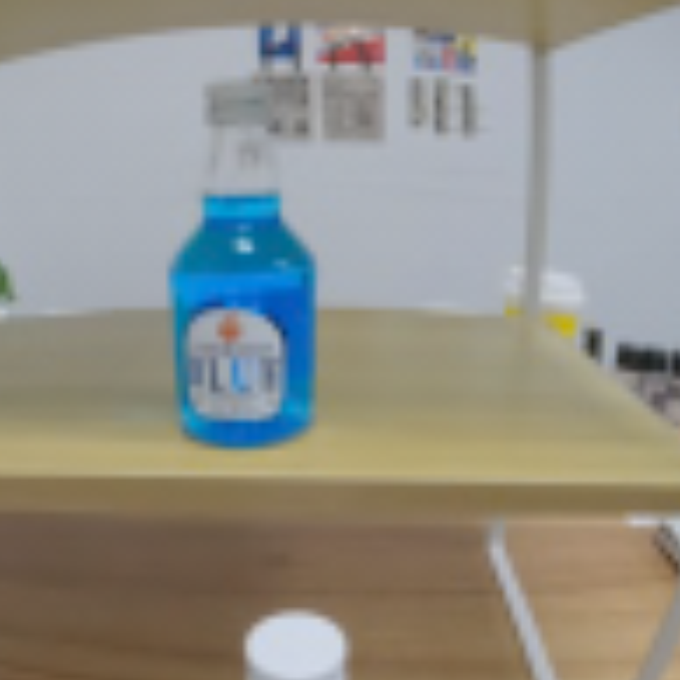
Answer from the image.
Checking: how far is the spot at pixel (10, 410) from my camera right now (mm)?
190 millimetres
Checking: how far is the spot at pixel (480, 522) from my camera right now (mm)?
418 millimetres
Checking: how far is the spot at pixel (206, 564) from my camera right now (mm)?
357 millimetres
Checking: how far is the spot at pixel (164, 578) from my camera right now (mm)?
340 millimetres
